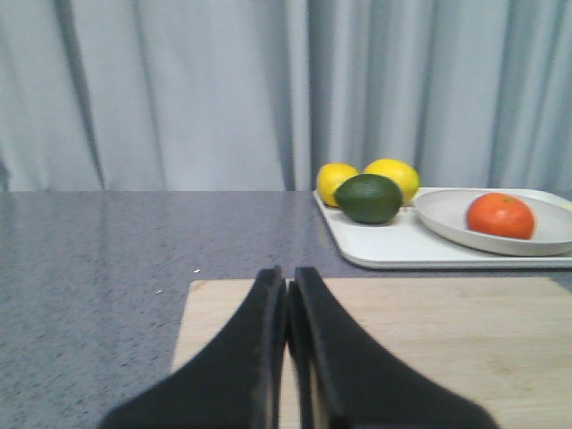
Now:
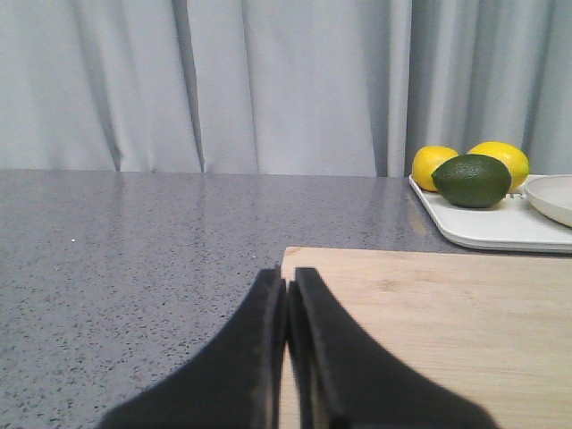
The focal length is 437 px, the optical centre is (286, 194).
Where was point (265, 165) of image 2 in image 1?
[172, 181]
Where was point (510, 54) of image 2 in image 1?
[401, 78]
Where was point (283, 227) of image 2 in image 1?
[191, 254]
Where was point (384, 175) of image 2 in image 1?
[292, 189]
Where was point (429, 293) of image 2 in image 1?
hidden
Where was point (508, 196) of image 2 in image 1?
[402, 209]
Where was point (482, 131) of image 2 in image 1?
[378, 147]
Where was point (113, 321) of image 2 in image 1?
[2, 380]
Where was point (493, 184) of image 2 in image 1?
[387, 202]
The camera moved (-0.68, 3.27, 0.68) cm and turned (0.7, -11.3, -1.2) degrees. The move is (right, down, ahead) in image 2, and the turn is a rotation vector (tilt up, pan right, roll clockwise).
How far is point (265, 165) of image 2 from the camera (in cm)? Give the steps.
Match in image 1: (172, 181)
Lens distortion: small
With the camera's turn undone = (172, 181) rotated by (-0.7, 11.3, 1.2) degrees = (261, 185)
Shift in y = 185 − 165 = 20 px
Pixels from centre = 185 − 194 = -9 px
Depth = (focal length × move down − pixels from centre × move ahead) ÷ shift = (437 × 3.27 − (-9) × 0.68) ÷ 20 = (1428.99 − (-6.12)) ÷ 20 = 1435.11 ÷ 20 = 71.8 cm
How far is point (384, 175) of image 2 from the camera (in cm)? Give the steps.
Match in image 1: (292, 189)
Lens distortion: small
With the camera's turn undone = (292, 189) rotated by (-0.7, 11.3, 1.2) degrees = (380, 195)
Shift in y = 195 − 175 = 20 px
Pixels from centre = 195 − 194 = 1 px
Depth = (focal length × move down − pixels from centre × move ahead) ÷ shift = (437 × 3.27 − 1 × 0.68) ÷ 20 = (1428.99 − 0.68) ÷ 20 = 1428.31 ÷ 20 = 71.4 cm
